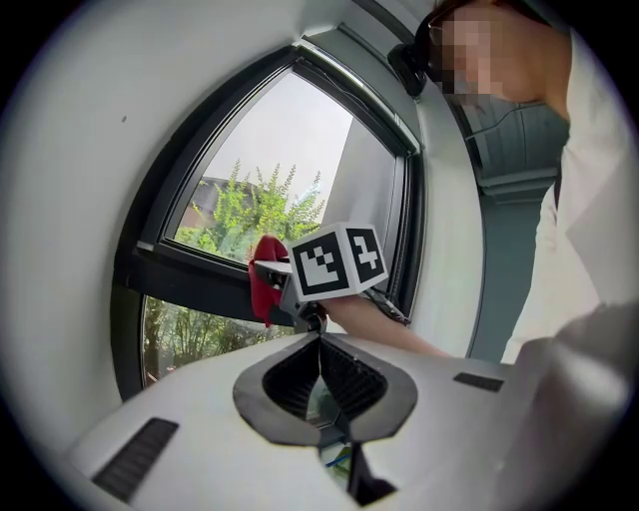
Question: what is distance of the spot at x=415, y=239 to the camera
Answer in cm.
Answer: 53.1 centimeters

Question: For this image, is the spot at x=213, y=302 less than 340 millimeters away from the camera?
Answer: Yes

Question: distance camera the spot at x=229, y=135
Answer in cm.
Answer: 28.9 centimeters

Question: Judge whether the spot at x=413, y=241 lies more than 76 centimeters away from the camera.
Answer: No

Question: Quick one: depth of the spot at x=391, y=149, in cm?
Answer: 63.8 centimeters

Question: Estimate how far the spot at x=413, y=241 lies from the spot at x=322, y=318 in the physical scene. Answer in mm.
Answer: 534 millimeters

